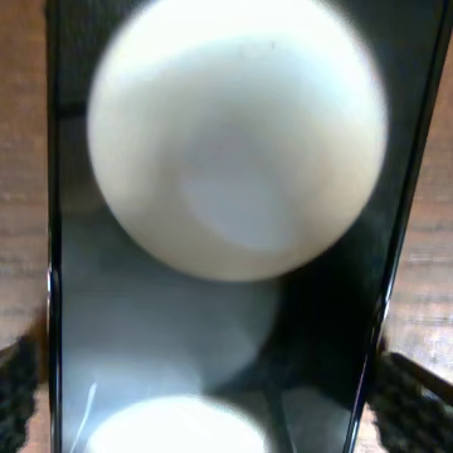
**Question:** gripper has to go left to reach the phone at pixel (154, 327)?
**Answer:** yes

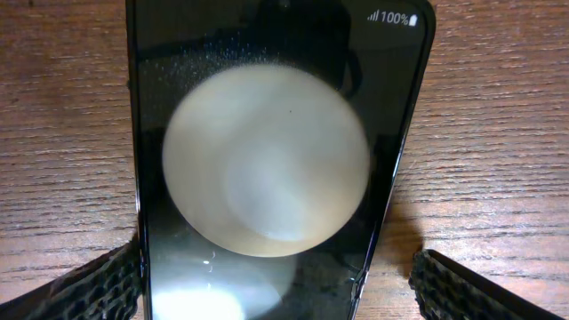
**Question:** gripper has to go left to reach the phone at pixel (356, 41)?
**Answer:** no

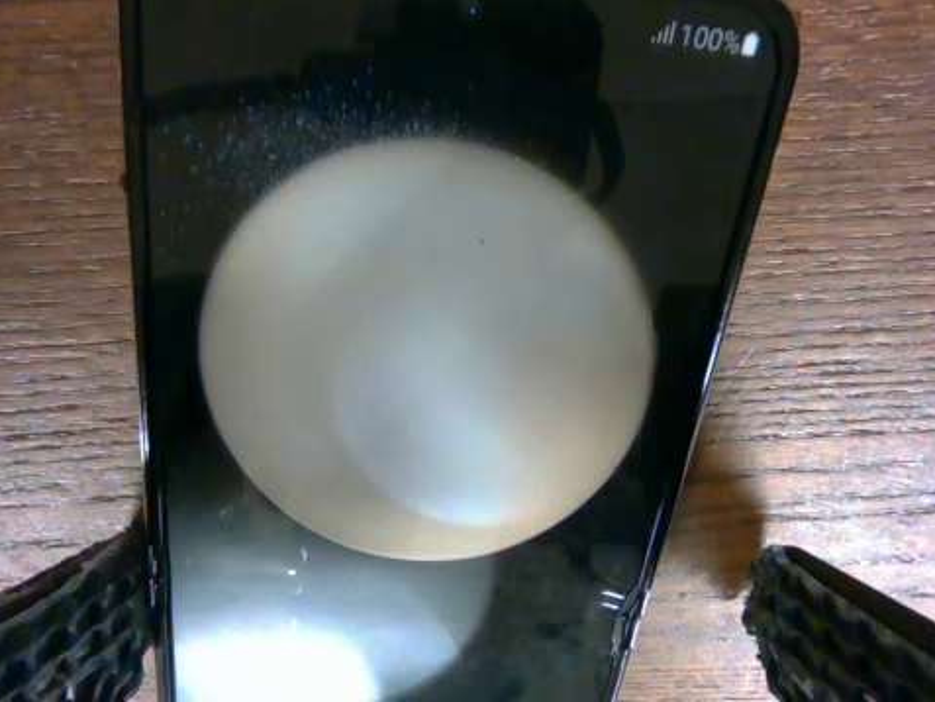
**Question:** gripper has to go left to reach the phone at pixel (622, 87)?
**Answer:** no

